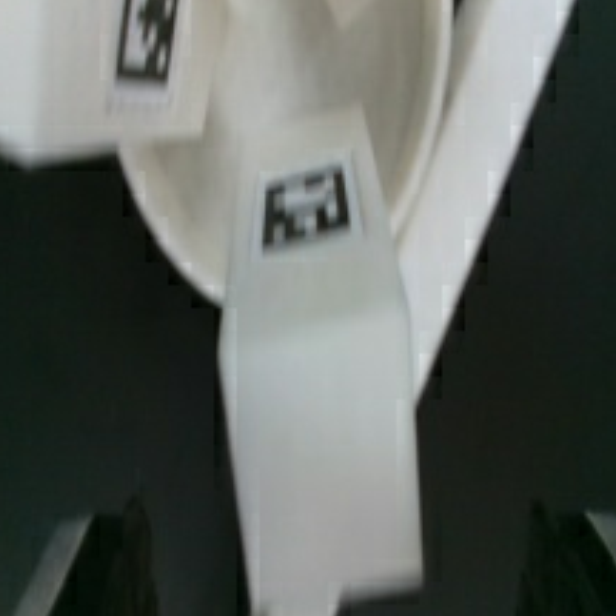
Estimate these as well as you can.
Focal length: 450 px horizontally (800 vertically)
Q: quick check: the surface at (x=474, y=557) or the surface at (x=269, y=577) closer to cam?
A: The surface at (x=269, y=577)
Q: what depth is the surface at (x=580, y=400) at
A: 17.6 cm
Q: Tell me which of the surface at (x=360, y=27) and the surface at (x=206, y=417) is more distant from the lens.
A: The surface at (x=206, y=417)
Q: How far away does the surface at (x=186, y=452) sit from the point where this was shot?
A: 18.6 cm
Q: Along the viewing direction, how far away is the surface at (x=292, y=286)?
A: 8.7 cm
